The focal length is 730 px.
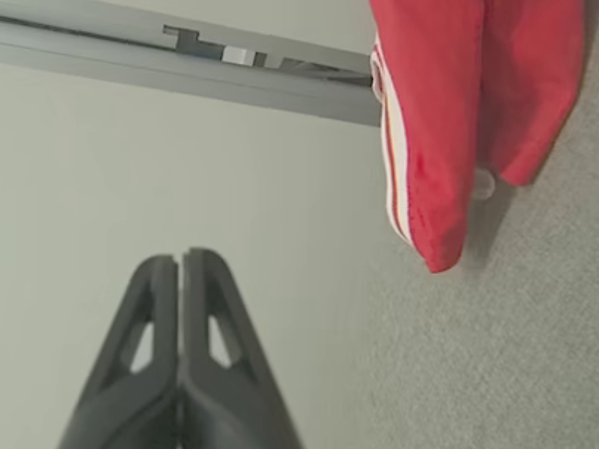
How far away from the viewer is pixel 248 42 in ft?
2.38

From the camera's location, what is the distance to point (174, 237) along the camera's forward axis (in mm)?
780

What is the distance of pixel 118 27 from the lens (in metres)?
0.70

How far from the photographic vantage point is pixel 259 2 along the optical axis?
712 mm

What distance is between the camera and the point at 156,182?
76.2 centimetres

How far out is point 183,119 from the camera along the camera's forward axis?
74.2 centimetres

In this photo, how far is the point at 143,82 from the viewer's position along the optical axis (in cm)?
71.7

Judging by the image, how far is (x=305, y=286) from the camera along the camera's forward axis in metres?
0.84

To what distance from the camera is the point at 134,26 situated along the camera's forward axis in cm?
70.0
